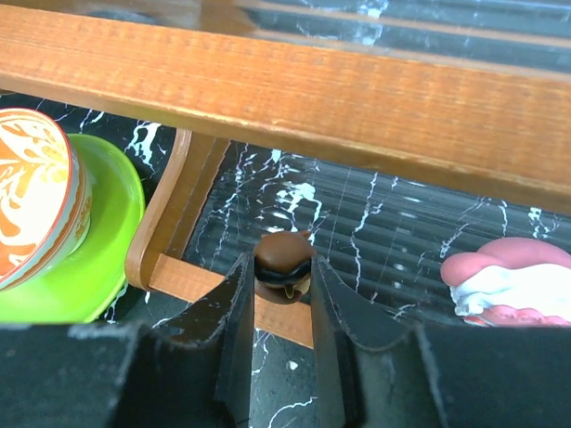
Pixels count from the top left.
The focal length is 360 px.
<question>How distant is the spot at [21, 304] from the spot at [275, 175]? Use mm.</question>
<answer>Roughly 189 mm.</answer>
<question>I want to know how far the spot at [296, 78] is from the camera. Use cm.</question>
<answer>The spot at [296, 78] sits about 6.9 cm away.</answer>
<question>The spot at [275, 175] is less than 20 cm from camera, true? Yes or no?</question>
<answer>no</answer>
